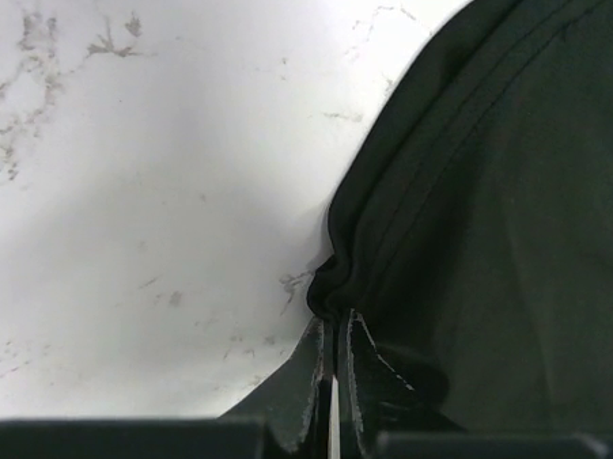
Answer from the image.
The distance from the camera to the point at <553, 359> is 196mm.
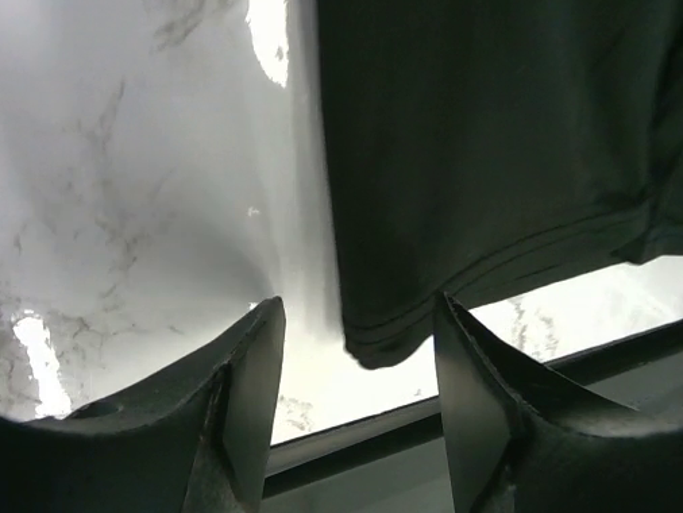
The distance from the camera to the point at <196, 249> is 135mm.
